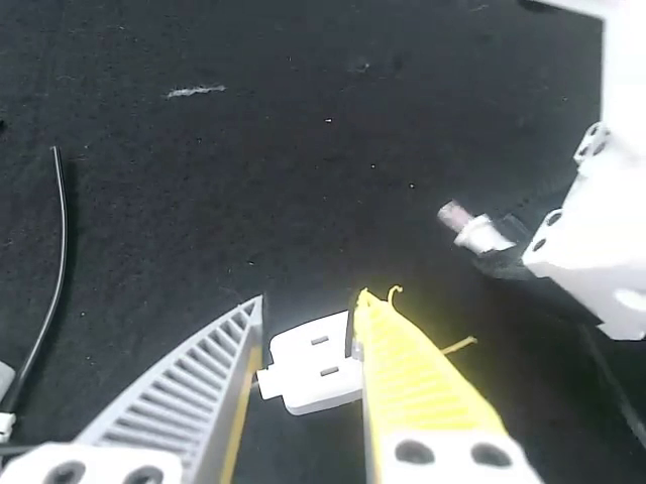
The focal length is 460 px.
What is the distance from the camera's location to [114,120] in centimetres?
25.5

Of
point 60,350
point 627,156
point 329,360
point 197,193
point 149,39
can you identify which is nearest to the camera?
point 627,156

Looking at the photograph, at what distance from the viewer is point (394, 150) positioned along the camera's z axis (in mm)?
248

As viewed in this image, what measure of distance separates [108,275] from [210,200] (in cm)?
5.8

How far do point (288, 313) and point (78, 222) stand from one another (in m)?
0.109

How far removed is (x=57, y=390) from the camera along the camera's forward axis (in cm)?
17.4

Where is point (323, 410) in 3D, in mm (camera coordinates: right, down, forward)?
(5, 66, 173)

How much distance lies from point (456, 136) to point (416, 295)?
0.104 m

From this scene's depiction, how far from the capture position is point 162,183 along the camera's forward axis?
0.231 metres

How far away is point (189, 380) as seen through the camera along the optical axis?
3.56 inches

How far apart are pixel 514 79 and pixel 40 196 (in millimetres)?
274

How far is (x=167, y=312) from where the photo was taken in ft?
0.634

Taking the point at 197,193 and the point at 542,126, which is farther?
the point at 542,126

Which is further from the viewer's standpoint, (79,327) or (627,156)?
(79,327)

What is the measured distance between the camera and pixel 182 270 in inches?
8.03

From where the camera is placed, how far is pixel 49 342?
7.26 inches

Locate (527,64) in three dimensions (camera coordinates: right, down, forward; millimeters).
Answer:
(137, -109, 293)

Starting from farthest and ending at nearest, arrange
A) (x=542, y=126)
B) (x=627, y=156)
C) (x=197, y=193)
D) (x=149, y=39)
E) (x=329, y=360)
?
(x=149, y=39), (x=542, y=126), (x=197, y=193), (x=329, y=360), (x=627, y=156)

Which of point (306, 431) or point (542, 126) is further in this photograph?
point (542, 126)

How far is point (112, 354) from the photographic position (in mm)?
183

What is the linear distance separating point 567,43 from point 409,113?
13.4 cm

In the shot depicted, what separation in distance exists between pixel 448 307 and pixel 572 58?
0.207m

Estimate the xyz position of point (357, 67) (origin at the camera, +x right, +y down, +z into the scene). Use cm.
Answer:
(2.9, -10.5, 28.8)
